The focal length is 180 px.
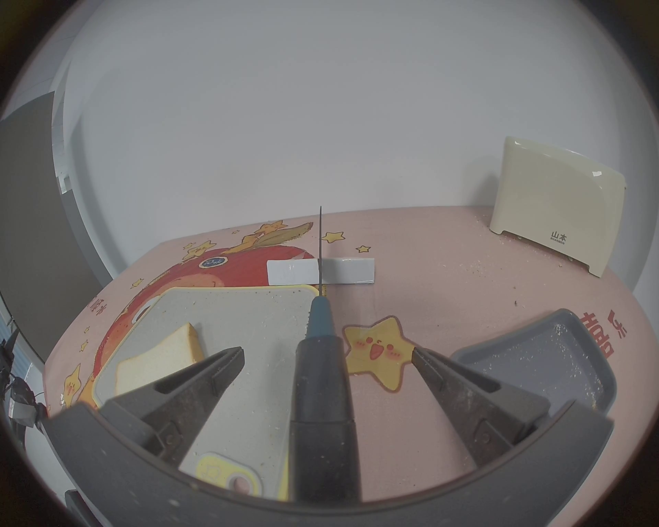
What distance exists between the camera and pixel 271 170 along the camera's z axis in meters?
0.355

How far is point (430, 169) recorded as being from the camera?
1.050 ft

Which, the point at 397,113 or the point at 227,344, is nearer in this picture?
the point at 227,344

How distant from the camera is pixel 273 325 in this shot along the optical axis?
14.9 cm

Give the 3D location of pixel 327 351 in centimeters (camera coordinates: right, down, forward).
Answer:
(0.0, 3.4, 6.5)

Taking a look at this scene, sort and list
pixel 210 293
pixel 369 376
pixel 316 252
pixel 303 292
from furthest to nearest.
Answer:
pixel 316 252 > pixel 210 293 > pixel 303 292 > pixel 369 376

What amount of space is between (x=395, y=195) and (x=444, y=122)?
19.2 centimetres

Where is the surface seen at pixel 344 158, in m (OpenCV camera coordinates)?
(0.033, -0.213, 0.331)

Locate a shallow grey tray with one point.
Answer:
(550, 357)

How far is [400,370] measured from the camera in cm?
10.4

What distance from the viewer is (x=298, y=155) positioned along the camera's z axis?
33.4cm

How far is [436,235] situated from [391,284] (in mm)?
139

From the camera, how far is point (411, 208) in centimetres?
35.8

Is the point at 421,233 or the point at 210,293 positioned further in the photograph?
the point at 421,233

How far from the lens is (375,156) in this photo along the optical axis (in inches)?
12.68

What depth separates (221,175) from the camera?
1.198ft

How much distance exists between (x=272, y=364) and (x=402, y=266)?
0.167m

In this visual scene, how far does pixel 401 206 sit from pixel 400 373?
35.6cm
